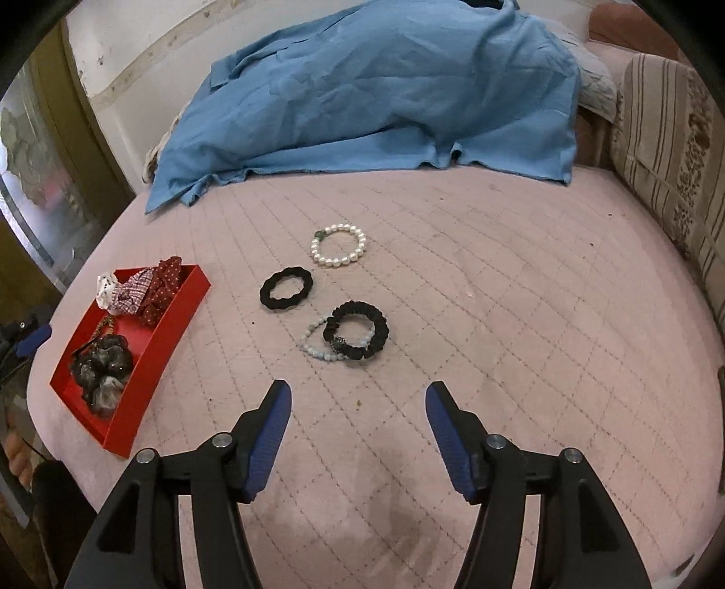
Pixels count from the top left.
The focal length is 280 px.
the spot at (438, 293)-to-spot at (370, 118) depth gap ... 16 centimeters
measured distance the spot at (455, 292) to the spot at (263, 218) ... 30 centimeters
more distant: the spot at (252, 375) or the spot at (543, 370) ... the spot at (252, 375)
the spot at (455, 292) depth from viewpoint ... 24 centimeters
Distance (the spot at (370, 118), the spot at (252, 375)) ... 45 centimeters
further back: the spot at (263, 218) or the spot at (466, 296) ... the spot at (263, 218)
